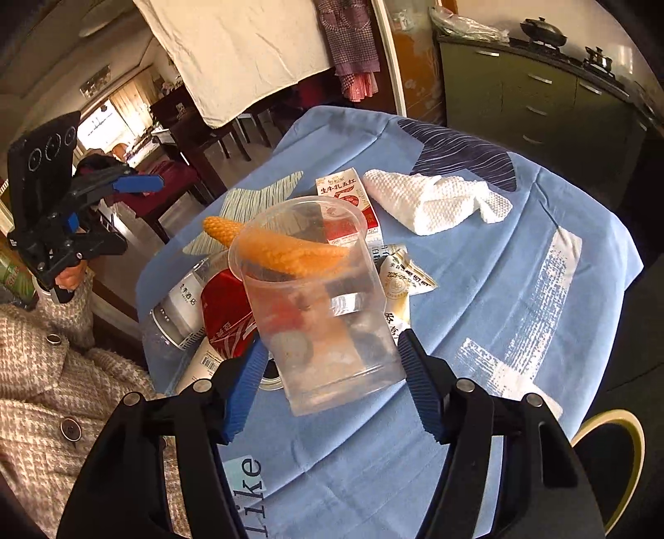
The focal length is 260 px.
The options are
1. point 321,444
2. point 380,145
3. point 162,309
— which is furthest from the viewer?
point 380,145

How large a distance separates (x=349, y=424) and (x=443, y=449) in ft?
0.258

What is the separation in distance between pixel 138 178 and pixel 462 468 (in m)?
0.297

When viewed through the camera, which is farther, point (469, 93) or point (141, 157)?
point (141, 157)

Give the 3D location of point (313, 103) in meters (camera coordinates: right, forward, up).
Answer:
(-0.102, 1.368, 1.079)

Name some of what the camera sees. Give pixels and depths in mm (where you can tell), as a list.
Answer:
- torn wrapper [405, 278]: 193 mm
- yellow-rimmed bin [610, 448]
- clear plastic cup [316, 299]

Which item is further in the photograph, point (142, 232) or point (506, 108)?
point (142, 232)

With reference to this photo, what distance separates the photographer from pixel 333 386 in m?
0.109

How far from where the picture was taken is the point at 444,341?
0.638ft

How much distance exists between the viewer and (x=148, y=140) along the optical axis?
11.476 feet

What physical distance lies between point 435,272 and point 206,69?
102.6 cm

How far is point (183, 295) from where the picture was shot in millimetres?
234

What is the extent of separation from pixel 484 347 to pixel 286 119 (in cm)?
204.6

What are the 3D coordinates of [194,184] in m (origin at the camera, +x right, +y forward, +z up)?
(-0.892, 1.442, 0.587)

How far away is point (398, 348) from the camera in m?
0.112

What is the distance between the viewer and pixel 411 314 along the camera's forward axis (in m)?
0.216

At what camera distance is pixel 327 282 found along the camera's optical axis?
0.126 m

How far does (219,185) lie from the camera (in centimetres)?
153.6
